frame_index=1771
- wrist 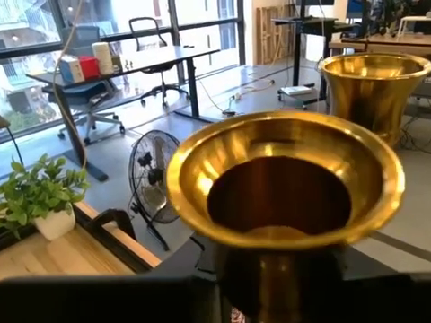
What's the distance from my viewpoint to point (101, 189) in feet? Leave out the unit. 7.5
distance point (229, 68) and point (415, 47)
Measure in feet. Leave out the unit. 11.5
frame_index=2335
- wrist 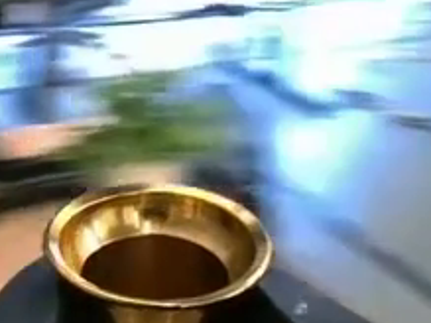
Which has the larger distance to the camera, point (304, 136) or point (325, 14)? point (325, 14)
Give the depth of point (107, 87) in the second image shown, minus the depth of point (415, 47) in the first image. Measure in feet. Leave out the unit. -5.1
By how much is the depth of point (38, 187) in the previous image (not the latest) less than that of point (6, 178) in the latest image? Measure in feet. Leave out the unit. 0.4
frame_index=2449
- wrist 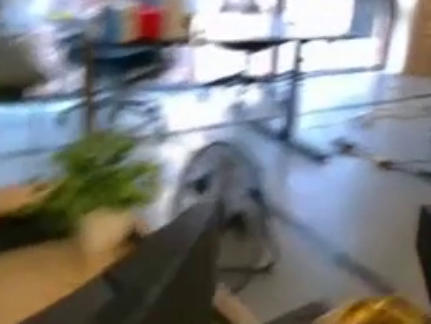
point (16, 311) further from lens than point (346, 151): no
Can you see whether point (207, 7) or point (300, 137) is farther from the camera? point (207, 7)
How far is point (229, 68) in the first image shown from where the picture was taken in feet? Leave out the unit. 17.4
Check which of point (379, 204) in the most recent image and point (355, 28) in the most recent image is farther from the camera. point (355, 28) in the most recent image
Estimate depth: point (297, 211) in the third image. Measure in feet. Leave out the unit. 8.9
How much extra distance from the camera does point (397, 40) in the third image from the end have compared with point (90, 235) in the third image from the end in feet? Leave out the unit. 5.8
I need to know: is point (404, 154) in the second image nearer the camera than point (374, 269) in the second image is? no
